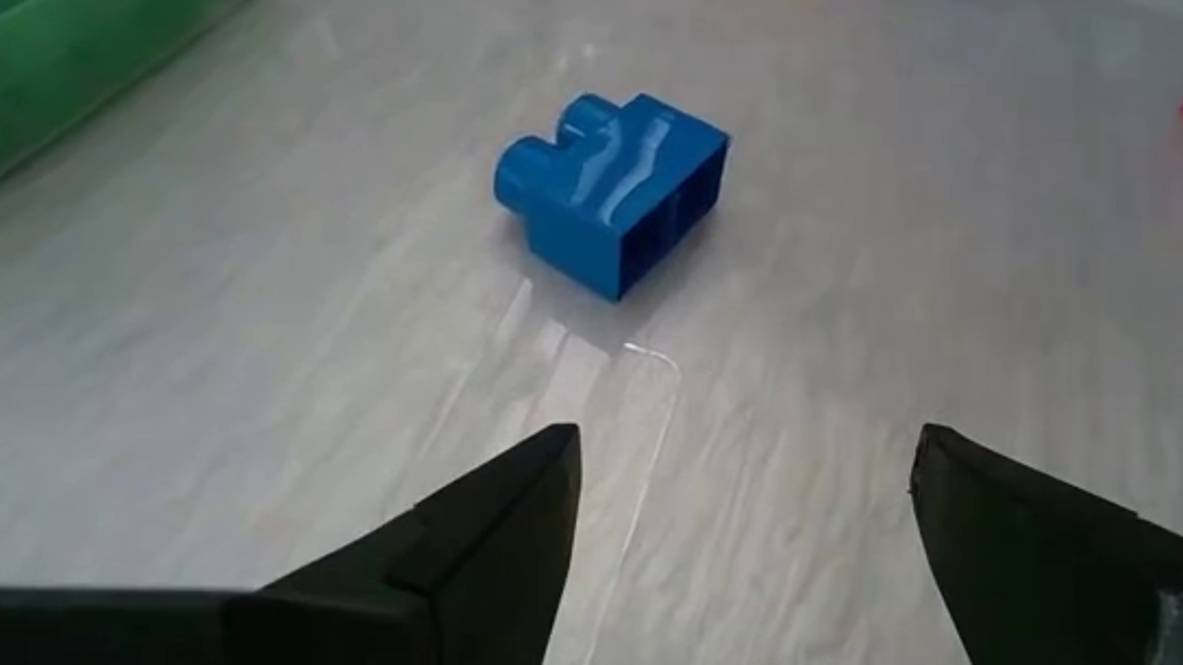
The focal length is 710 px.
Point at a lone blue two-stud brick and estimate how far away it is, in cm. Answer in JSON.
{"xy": [614, 183], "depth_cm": 21.5}
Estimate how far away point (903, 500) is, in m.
0.195
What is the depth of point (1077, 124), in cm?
31.4
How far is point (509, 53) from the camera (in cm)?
30.3
